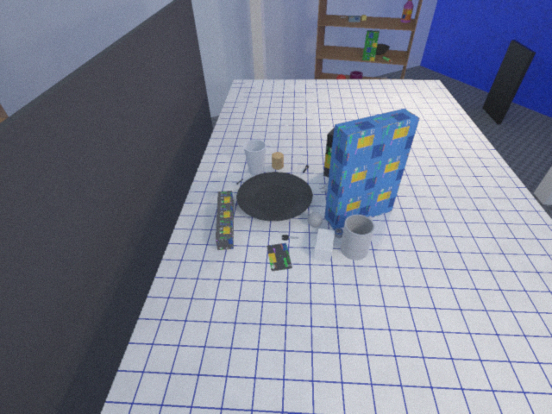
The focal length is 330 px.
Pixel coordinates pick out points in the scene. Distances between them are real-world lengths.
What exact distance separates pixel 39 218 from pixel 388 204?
2.746 feet

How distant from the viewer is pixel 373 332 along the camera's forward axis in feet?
2.247

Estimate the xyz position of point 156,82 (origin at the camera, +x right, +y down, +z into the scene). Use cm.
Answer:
(-42.3, -44.1, 115.0)

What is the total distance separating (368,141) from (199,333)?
562 mm

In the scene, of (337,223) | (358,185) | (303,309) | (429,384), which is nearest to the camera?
(429,384)

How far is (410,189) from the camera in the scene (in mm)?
1029

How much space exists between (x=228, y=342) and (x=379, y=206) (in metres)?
0.538

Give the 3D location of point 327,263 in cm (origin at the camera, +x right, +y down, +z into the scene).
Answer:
(12.9, 14.3, 82.1)

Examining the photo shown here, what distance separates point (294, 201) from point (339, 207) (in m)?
0.181

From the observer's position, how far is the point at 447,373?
0.623 metres

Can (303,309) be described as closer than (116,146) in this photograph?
Yes

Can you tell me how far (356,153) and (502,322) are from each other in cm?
47.7

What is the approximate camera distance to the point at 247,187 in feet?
3.369

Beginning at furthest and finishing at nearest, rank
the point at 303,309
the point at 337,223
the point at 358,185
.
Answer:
the point at 337,223, the point at 358,185, the point at 303,309

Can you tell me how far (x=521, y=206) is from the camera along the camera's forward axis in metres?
0.960

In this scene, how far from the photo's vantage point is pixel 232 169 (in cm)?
112.8

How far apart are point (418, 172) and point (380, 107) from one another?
487 millimetres

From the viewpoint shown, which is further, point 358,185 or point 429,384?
point 358,185

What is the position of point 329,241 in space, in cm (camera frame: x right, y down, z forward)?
(13.3, 8.6, 81.8)

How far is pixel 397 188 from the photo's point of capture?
0.894m

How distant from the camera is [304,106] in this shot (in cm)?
147.6

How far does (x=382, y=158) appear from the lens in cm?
79.3
